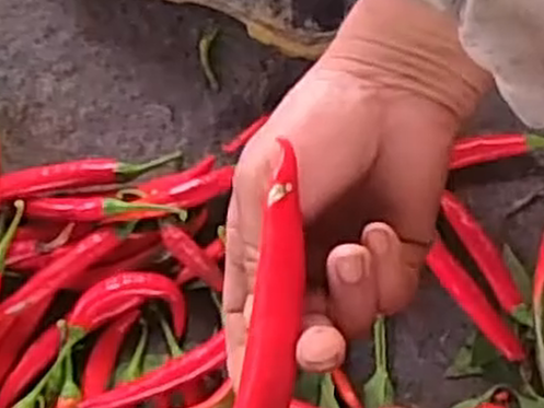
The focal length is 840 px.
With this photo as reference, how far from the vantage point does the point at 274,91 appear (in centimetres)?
65.1

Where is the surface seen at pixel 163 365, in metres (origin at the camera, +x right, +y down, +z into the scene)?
(-0.073, 0.110, 0.574)

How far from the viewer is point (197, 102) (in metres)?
0.65

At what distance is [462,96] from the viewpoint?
334 mm

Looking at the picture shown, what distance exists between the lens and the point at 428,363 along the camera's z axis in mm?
577

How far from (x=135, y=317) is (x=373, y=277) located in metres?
0.32

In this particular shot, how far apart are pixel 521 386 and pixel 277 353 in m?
0.30

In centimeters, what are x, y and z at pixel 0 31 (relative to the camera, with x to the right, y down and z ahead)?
(-21.5, -13.8, 67.8)

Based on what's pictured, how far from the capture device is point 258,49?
648 millimetres

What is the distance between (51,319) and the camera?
2.013ft

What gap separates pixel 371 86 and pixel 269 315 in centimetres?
9.7

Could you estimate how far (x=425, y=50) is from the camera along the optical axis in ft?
1.07

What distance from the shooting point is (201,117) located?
25.41 inches

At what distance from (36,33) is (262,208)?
0.42m

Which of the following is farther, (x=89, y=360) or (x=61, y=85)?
(x=61, y=85)

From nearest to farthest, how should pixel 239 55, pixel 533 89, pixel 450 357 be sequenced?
pixel 533 89 < pixel 450 357 < pixel 239 55

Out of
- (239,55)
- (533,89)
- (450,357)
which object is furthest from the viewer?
(239,55)

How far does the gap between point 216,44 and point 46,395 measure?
288 mm

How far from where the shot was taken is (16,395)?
23.08 inches

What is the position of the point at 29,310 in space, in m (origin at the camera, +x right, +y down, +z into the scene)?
(-0.170, 0.074, 0.596)

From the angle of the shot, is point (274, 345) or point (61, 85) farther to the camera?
point (61, 85)

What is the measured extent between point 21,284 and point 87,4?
0.748 ft
